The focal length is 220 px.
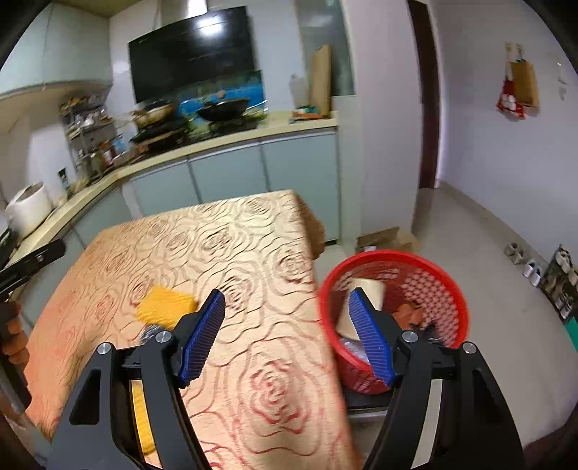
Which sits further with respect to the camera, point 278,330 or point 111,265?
point 111,265

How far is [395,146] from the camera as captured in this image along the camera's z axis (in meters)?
0.806

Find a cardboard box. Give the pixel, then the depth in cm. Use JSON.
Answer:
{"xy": [386, 238], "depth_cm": 105.2}

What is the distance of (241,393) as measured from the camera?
177 millimetres

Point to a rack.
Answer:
[556,271]

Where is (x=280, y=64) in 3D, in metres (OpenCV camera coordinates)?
(-0.045, -1.181, 1.179)

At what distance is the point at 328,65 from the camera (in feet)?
2.656

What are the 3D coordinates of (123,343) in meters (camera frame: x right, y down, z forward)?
(-0.231, 0.150, 0.225)

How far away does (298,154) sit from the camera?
1.043 m

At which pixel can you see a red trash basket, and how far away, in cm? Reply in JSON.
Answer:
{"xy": [436, 274], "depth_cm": 27.7}

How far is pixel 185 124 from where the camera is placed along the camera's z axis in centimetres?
126.2

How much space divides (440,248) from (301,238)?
1.312 meters

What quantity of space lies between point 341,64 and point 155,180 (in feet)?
3.434

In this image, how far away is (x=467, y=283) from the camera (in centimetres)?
95.2

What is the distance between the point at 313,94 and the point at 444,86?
59.32 inches

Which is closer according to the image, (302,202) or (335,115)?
(302,202)

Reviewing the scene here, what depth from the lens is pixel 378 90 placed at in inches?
26.22

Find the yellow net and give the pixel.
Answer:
(165, 305)

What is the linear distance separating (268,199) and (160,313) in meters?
0.356

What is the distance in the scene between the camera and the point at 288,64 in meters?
1.190

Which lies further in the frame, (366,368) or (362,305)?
(366,368)
